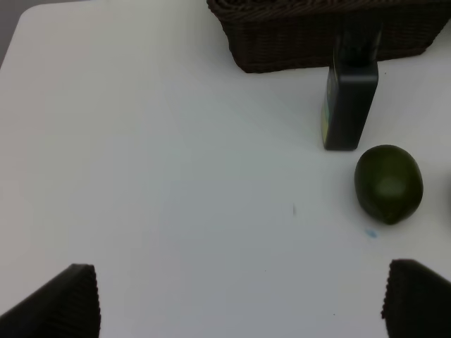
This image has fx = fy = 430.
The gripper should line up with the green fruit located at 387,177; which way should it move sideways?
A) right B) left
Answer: A)
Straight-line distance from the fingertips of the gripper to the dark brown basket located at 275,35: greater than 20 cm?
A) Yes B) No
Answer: A)
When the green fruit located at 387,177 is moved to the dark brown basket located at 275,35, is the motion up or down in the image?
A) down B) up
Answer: B)
